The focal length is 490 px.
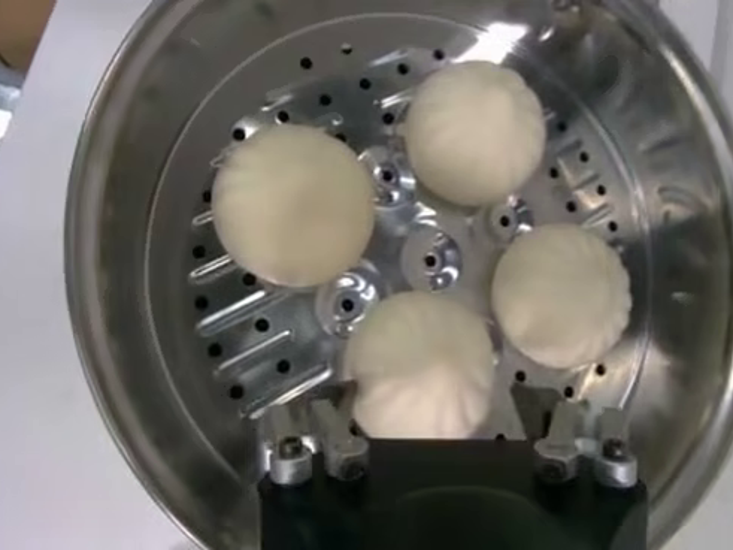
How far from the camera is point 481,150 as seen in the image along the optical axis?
23.9 centimetres

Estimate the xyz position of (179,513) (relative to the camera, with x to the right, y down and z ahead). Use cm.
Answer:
(-6.2, 8.0, 17.0)

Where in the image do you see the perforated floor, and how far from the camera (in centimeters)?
[430,263], 26.9 centimeters

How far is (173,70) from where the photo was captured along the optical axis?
213 millimetres

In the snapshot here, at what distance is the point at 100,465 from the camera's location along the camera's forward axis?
36.5cm

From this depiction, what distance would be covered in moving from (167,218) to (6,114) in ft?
2.87

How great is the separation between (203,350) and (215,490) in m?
0.07

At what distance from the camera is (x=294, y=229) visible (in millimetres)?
217

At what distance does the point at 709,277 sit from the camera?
0.24 meters

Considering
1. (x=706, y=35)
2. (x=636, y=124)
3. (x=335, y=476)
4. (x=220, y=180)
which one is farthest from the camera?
(x=706, y=35)

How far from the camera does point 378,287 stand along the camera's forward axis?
261mm

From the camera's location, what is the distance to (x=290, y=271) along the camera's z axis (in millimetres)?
229

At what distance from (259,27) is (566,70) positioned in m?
0.17

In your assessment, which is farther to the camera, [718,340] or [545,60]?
[545,60]

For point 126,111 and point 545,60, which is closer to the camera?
point 126,111

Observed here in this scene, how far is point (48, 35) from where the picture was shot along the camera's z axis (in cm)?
40.1

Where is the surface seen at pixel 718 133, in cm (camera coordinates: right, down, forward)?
(17.5, -7.0, 22.6)

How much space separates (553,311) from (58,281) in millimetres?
347
